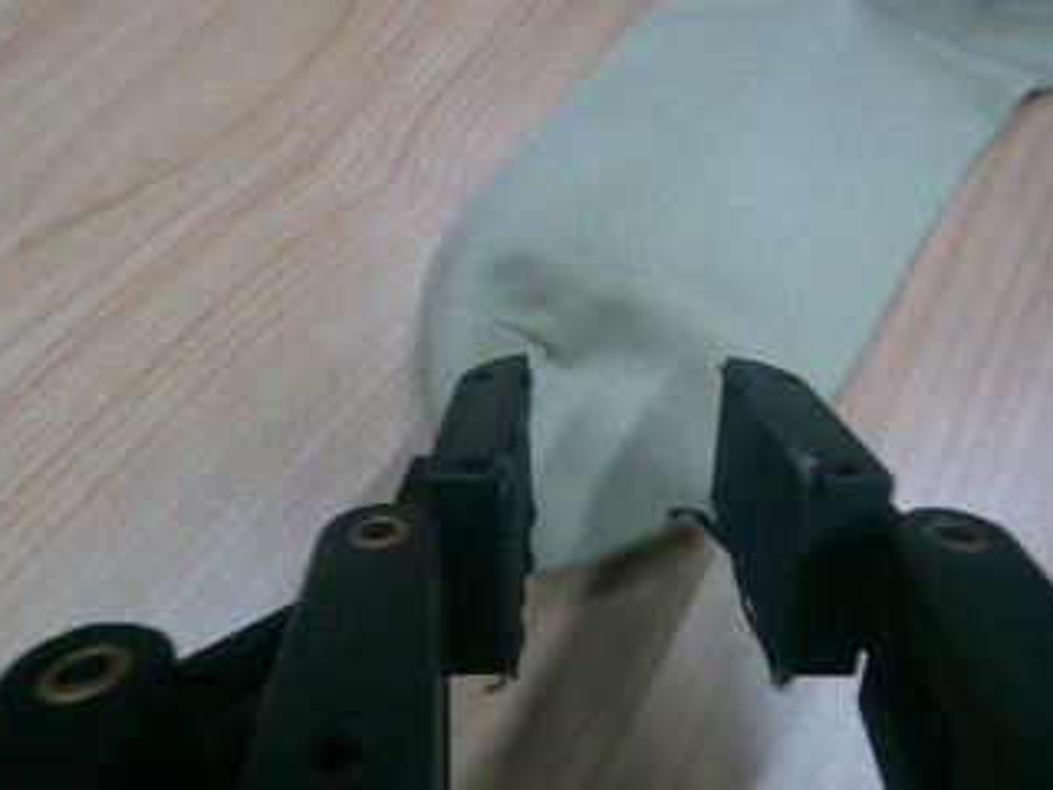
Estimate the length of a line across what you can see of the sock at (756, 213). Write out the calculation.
True span: about 7.8 cm
Endpoints: (602, 64), (871, 325)
Span in the image = sqrt((871 - 602)^2 + (325 - 64)^2) = 375 px
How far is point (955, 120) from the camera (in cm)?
15.1
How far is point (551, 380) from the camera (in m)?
0.104
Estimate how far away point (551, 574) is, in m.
0.108
